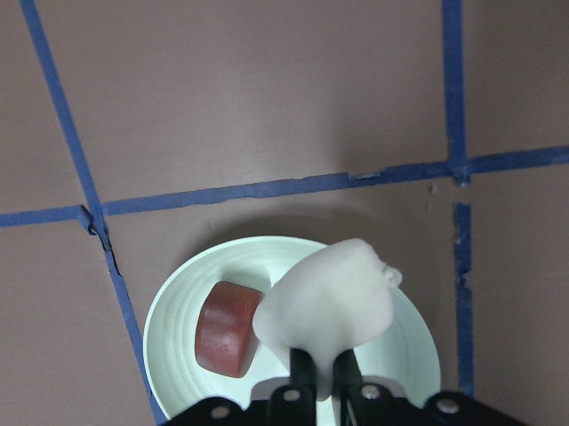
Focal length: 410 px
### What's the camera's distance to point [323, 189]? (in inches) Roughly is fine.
11 in.

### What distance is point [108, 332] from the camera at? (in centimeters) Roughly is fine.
It's roughly 33 cm from the lens.

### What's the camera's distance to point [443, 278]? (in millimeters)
Depth: 272 mm.

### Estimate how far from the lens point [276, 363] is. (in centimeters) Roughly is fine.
That's 31 cm.

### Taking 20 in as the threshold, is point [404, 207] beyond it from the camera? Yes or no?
no

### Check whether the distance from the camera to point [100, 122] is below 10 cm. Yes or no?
no

